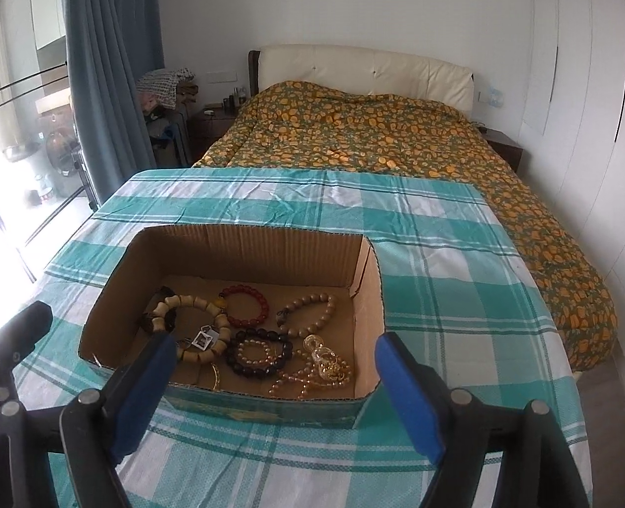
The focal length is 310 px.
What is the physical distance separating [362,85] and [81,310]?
7.103 feet

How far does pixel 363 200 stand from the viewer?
593 millimetres

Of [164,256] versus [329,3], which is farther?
[329,3]

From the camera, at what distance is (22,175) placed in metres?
1.74

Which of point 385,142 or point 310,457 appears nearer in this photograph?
point 310,457

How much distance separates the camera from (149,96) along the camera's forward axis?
5.652 ft

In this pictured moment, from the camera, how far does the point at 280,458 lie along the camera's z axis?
0.24m

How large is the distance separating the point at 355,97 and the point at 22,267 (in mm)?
2409

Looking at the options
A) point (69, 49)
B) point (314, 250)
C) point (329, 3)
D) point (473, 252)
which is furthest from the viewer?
point (329, 3)

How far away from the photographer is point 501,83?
6.286 feet

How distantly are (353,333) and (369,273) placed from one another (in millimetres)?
76

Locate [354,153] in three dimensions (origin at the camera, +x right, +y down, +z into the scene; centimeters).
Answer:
(22.4, -50.8, 149.2)

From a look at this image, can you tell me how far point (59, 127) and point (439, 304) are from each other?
2.71m

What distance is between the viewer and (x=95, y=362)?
0.22 metres

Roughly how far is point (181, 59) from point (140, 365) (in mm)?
2730

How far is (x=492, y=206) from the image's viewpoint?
1.16m

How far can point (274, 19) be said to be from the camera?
178.6 centimetres

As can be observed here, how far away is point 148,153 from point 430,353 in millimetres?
2007

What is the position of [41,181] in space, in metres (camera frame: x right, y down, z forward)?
(-2.450, -0.673, 1.902)

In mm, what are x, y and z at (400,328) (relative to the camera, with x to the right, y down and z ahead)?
(113, 93, 367)

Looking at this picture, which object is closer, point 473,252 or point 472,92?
point 473,252

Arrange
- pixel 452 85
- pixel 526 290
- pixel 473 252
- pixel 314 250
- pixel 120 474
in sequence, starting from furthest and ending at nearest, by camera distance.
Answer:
pixel 452 85
pixel 473 252
pixel 526 290
pixel 314 250
pixel 120 474

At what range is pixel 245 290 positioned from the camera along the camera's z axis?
1.299 ft
